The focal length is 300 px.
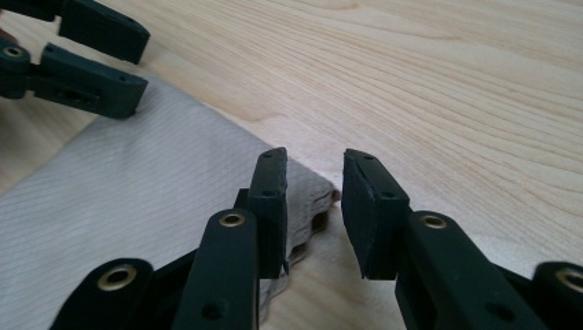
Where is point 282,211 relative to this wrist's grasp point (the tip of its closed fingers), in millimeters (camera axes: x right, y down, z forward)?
(-11, 5, -40)

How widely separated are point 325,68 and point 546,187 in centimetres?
11.4

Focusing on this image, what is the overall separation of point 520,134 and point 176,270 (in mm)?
147

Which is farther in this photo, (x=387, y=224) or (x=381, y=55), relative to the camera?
(x=381, y=55)

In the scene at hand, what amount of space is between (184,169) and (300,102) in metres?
0.066

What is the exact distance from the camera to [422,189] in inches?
4.85

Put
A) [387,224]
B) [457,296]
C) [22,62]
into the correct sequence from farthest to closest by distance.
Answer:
[22,62] → [387,224] → [457,296]

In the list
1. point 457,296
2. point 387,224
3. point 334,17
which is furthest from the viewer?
point 334,17

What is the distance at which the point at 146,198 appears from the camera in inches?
5.37

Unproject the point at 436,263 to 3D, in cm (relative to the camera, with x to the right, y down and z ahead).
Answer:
(2.8, 1.9, 5.7)

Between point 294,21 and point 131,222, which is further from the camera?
point 294,21

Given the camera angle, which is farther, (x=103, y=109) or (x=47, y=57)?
(x=103, y=109)

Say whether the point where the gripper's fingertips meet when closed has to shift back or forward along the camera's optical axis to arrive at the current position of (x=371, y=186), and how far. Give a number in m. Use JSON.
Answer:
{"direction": "back", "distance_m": 0.037}

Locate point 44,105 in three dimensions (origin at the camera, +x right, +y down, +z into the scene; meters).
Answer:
(-0.148, -0.036, 0.179)

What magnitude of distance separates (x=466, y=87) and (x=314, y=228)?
0.104m

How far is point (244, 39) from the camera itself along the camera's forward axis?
0.187 metres

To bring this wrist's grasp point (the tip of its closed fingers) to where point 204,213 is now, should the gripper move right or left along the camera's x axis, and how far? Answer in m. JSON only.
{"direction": "left", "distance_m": 0.042}

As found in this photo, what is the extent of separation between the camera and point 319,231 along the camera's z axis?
11.9 cm

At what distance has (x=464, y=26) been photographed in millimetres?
169

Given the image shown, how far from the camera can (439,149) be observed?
13.1 centimetres

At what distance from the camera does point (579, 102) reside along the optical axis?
0.443ft

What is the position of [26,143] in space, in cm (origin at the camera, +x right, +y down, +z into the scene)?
(-14.7, -1.2, 16.5)

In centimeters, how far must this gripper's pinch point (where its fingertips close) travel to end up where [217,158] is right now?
4.3

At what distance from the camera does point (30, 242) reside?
13.2cm

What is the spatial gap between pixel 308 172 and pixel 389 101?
0.235ft

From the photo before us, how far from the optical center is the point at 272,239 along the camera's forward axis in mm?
73

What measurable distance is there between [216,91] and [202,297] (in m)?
0.136
